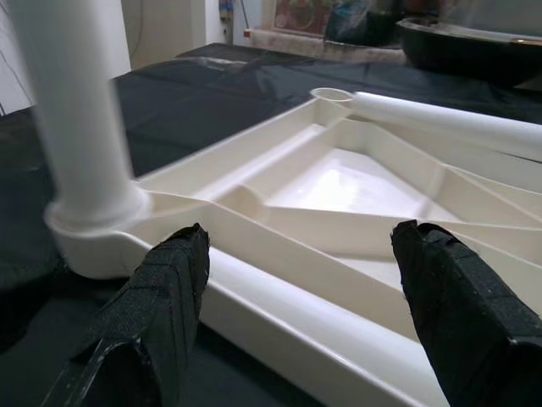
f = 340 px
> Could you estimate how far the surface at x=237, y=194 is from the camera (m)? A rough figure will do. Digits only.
0.23
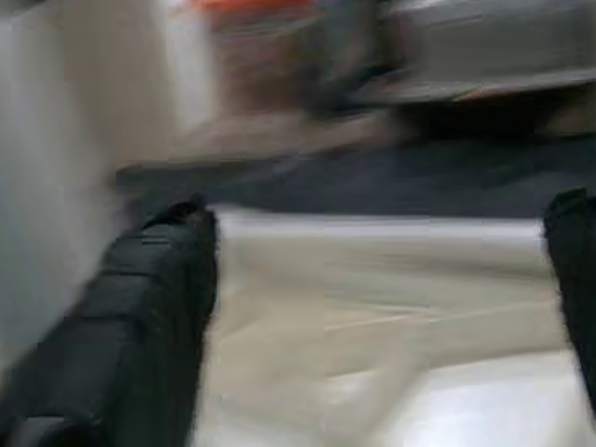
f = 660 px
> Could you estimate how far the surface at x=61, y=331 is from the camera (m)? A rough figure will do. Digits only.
0.07
